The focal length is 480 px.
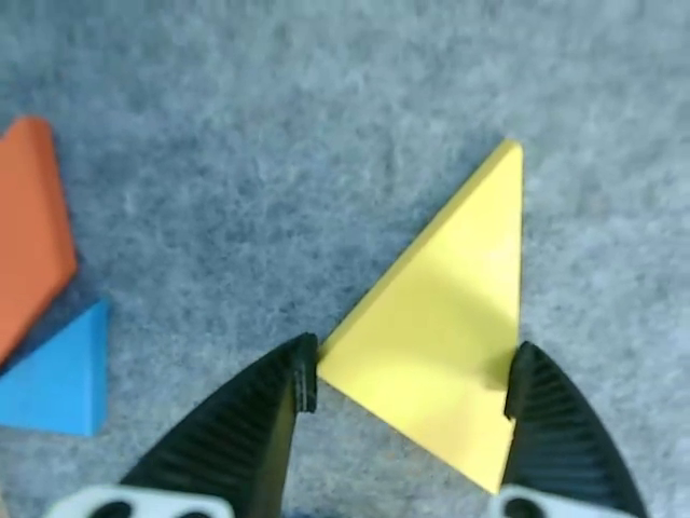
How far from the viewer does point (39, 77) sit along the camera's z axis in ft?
0.339

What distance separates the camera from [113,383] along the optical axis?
0.414 feet

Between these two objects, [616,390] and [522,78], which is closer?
[522,78]

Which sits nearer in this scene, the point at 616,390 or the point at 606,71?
the point at 606,71

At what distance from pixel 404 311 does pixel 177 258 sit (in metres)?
0.055

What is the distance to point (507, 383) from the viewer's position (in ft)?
0.374

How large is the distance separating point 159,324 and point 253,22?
0.073 metres

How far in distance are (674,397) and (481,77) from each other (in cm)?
9.7

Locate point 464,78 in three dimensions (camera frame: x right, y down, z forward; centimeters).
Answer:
(2.3, -3.9, 10.4)

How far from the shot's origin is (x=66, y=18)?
0.328 ft

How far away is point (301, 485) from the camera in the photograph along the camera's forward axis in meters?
0.136

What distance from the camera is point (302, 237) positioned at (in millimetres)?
114

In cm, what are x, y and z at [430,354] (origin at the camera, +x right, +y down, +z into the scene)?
(1.8, 2.2, 11.5)

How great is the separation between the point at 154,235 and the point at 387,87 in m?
0.063

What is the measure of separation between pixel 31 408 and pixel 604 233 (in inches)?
5.63

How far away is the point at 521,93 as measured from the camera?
0.345 ft

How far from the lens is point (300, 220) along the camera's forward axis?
113 mm

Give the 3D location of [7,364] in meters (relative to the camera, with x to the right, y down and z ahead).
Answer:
(-0.088, 0.026, 0.123)

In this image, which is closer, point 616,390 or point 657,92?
point 657,92

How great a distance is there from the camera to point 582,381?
4.98 inches

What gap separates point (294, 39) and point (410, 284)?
5.8 centimetres
